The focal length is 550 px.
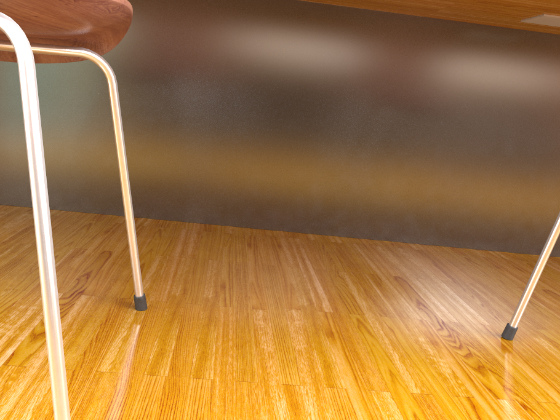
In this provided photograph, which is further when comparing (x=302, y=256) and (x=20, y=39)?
(x=302, y=256)

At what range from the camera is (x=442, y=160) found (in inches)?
54.2

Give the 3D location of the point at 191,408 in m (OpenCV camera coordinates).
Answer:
(-0.09, 0.21, 0.57)

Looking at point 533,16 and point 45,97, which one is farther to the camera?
point 45,97

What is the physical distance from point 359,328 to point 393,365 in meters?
0.12

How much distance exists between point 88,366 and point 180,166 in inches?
29.9

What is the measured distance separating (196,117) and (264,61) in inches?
8.3

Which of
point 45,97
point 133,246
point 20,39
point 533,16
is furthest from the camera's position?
point 45,97

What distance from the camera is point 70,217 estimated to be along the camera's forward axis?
1266 mm

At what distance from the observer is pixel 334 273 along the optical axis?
3.54 ft

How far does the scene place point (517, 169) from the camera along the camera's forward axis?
1.40 metres

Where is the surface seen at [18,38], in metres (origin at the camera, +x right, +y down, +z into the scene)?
(-0.20, -0.13, 0.41)

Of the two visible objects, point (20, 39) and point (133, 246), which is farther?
point (133, 246)

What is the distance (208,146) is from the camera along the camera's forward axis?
132 cm

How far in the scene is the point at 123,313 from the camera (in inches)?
30.6

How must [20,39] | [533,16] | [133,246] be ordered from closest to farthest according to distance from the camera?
[20,39], [133,246], [533,16]

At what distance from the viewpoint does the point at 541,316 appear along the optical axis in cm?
98

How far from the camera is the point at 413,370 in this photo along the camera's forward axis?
28.0 inches

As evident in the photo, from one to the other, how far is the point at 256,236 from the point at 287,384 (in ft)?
2.22

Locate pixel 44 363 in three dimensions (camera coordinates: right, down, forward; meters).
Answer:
(-0.27, 0.17, 0.62)

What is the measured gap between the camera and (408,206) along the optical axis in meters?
1.39

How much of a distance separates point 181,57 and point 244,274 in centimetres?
57

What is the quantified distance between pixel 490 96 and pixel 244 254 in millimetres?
737
